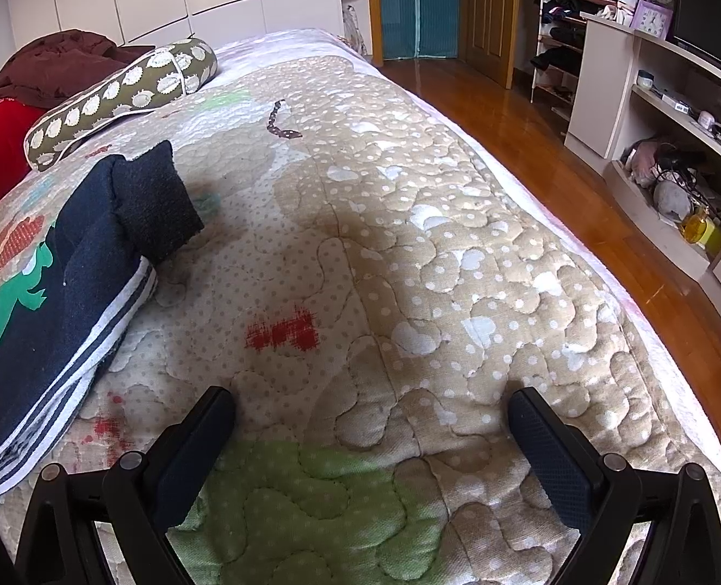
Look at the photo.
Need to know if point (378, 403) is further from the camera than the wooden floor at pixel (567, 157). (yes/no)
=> No
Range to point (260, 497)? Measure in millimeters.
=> Estimated at 81 mm.
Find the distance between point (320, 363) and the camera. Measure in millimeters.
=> It's 108 mm away.
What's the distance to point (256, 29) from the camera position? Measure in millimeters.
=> Looks like 1372 mm.
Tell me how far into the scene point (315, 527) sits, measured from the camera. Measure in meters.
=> That's 0.07 m.
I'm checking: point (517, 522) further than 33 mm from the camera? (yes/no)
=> Yes
